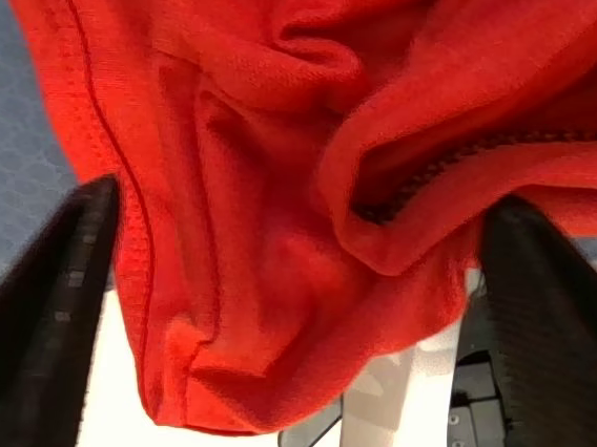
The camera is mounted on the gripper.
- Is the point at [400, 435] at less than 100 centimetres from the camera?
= yep
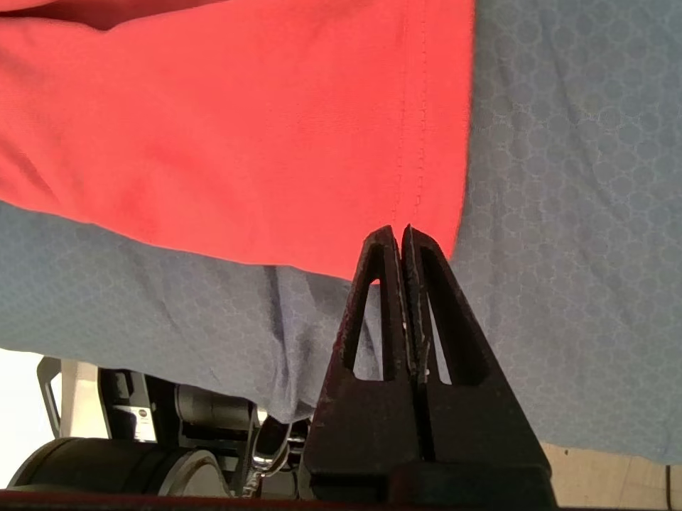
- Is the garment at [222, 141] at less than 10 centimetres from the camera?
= nope
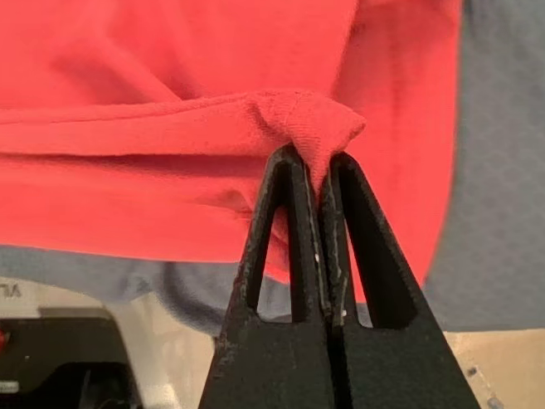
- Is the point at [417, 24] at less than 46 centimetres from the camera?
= yep
